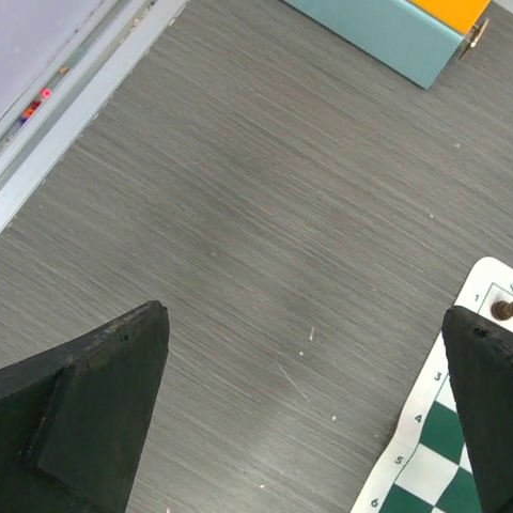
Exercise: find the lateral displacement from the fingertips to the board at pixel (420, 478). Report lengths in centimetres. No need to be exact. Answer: 9 cm to the right
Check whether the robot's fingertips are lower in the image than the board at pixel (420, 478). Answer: no
